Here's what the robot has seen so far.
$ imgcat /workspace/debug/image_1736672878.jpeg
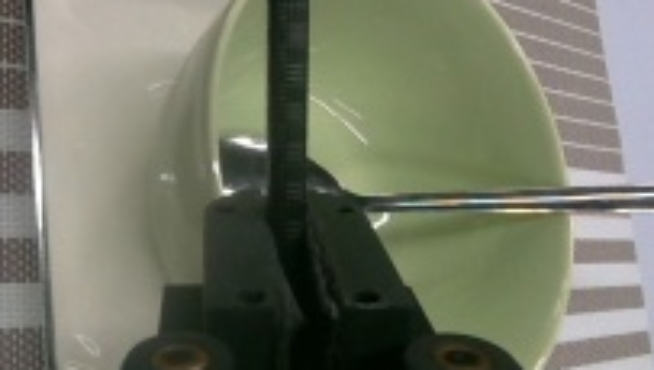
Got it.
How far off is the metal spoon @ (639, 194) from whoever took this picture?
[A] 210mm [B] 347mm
A
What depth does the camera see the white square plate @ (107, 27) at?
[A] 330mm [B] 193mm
B
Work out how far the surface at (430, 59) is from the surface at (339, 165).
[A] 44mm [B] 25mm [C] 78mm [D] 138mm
A
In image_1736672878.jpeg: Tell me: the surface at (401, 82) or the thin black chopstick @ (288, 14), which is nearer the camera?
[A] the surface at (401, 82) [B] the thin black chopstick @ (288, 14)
B
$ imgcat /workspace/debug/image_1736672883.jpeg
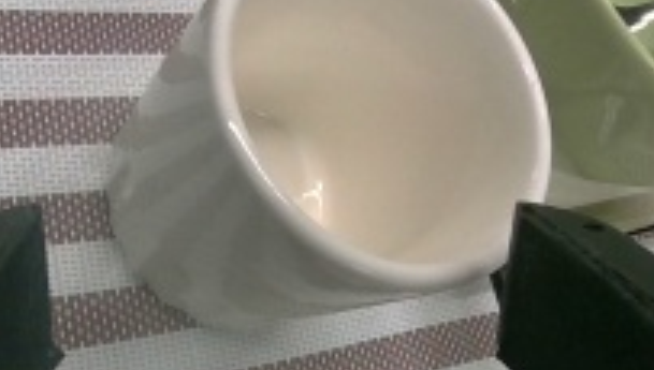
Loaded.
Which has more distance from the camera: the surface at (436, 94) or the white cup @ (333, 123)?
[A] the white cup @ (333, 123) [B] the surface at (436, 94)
A
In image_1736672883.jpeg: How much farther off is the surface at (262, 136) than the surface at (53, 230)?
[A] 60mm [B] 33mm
B
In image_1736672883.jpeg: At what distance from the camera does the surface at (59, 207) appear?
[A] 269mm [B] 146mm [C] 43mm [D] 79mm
B
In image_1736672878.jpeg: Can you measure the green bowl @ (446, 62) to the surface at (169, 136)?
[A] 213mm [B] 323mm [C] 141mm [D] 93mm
D
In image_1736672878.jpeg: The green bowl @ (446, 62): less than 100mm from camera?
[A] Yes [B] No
B
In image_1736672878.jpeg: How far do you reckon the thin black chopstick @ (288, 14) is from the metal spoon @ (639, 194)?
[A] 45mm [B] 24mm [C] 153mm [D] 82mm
C
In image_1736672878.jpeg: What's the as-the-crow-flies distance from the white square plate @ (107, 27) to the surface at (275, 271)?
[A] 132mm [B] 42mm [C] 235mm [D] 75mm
A
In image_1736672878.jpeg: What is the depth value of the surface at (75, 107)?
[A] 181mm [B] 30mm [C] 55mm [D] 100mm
A
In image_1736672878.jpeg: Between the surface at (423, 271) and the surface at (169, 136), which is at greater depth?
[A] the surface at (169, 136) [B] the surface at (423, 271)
B
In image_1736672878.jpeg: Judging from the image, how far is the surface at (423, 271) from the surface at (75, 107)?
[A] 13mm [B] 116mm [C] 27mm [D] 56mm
B
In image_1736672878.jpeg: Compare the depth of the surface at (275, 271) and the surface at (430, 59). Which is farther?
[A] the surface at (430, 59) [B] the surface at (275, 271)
A
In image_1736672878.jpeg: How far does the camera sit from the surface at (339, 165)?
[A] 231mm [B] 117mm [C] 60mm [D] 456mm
A
